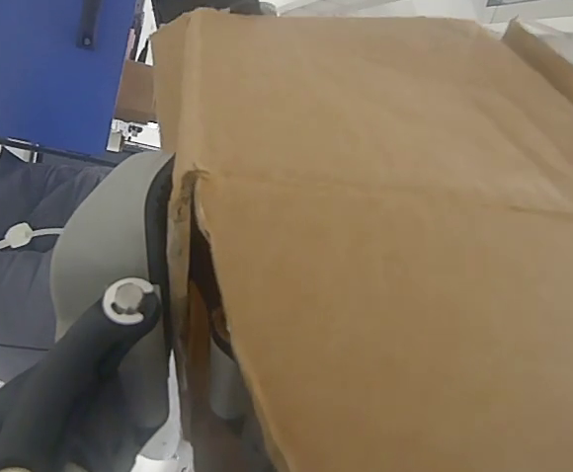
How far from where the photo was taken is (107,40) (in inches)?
21.05

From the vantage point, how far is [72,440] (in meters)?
0.07

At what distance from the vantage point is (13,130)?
1.659 feet

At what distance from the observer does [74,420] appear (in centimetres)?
7.0

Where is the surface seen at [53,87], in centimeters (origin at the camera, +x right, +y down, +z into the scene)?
(-27.5, -17.8, 51.6)

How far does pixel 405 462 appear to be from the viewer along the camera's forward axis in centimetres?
6.9

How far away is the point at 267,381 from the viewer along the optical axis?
0.228 feet

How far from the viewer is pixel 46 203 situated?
79.3cm

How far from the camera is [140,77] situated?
2.298 ft

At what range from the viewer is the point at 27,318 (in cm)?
64.1

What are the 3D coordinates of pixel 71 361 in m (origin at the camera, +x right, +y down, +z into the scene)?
(-0.035, 0.021, 0.075)
